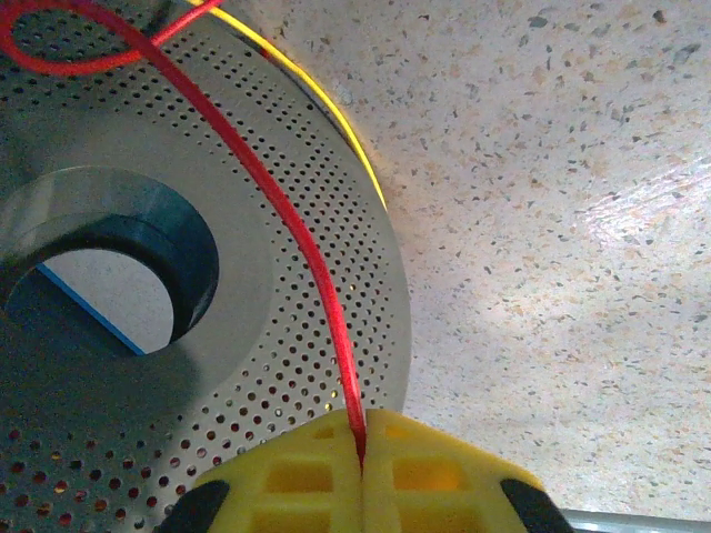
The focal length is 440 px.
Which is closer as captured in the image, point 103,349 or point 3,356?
point 3,356

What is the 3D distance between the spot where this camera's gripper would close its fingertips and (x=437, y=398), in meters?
0.192

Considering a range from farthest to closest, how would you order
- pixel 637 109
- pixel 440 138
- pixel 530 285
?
pixel 530 285
pixel 440 138
pixel 637 109

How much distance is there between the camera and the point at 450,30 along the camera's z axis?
0.445 ft

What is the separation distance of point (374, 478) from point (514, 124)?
4.88 inches

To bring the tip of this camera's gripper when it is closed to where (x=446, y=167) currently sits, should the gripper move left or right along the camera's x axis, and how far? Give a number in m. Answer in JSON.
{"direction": "right", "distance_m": 0.033}

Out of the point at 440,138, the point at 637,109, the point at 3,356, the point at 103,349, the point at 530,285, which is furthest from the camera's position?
the point at 103,349

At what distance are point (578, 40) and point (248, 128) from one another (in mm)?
107

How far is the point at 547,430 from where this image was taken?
24.1 centimetres

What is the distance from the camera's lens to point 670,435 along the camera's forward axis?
200 millimetres

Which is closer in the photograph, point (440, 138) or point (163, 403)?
point (163, 403)

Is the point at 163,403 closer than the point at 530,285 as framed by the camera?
Yes

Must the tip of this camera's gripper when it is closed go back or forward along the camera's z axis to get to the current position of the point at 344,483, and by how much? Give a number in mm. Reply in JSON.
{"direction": "back", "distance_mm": 30}

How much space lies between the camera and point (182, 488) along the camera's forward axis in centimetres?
10.6

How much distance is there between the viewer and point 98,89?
0.429ft

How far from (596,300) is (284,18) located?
16.2 cm

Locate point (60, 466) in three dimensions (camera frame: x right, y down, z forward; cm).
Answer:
(-6.6, 4.4, 9.6)

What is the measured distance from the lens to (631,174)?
0.137 meters

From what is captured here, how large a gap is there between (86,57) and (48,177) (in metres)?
0.043

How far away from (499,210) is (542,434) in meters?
0.149

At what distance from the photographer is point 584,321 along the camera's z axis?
0.182 m

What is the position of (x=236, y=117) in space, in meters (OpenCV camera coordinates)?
(-0.042, -0.054, 0.152)

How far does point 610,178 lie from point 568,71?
38mm

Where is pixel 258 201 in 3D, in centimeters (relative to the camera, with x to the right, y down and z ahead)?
(-3.3, -2.3, 14.3)

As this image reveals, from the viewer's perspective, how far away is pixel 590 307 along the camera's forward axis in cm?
17.6

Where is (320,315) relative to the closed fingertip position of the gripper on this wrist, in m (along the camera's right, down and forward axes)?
(-0.013, -0.020, 0.047)

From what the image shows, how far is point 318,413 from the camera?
5.04 inches
